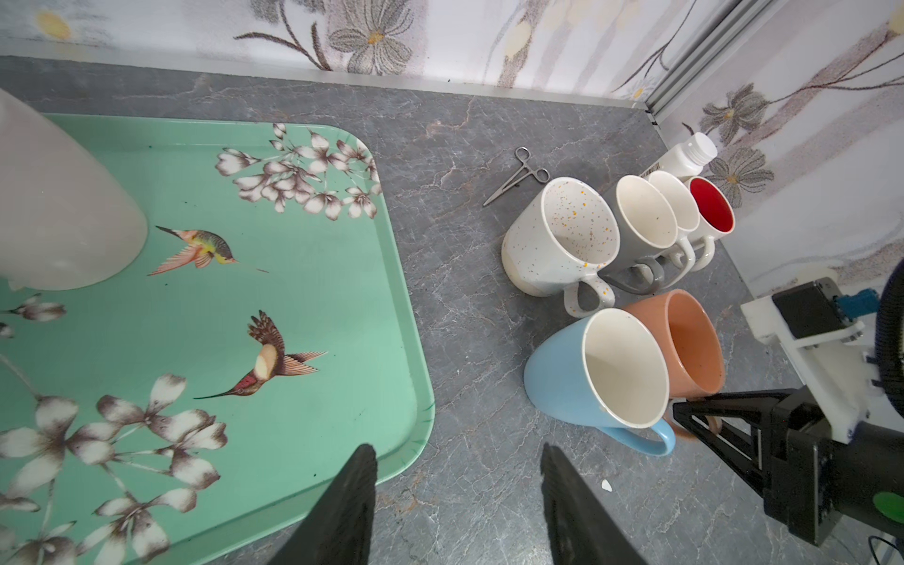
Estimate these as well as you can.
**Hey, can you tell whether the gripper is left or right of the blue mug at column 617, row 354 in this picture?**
left

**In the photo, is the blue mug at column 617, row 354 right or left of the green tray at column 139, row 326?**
right

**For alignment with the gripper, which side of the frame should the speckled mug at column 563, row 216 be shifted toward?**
left

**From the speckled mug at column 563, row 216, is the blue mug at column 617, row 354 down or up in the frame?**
down

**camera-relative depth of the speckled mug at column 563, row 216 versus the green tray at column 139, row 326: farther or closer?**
farther

